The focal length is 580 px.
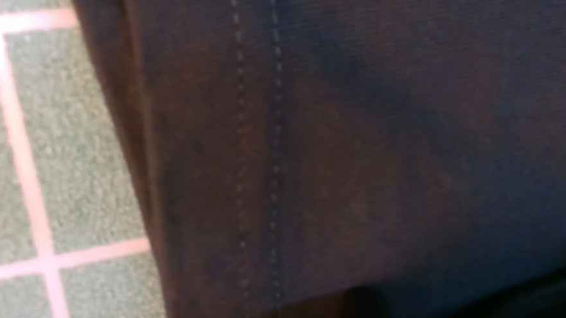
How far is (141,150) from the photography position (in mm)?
91

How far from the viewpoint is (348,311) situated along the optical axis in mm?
105

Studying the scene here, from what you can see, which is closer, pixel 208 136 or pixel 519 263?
pixel 208 136

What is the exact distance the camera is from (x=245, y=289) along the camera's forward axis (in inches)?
4.00

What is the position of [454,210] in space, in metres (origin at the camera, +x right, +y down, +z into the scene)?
(0.031, 0.009, 0.106)

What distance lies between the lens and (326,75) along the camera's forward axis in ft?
0.307

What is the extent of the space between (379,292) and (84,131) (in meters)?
0.060

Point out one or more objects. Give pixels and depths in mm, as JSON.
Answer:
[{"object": "double-stitched hem", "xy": [259, 141], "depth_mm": 94}]

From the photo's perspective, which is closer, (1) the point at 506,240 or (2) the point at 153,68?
(2) the point at 153,68

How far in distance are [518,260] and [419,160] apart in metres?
0.031

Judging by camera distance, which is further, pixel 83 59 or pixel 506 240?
pixel 506 240

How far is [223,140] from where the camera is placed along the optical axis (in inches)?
3.63

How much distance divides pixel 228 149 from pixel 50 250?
0.111 feet

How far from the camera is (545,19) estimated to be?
101mm

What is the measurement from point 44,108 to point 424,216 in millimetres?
66

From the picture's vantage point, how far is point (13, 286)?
0.313 ft

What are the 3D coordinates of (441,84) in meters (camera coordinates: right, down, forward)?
(0.027, -0.013, 0.099)

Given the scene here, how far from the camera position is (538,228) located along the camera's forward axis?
11.2 cm
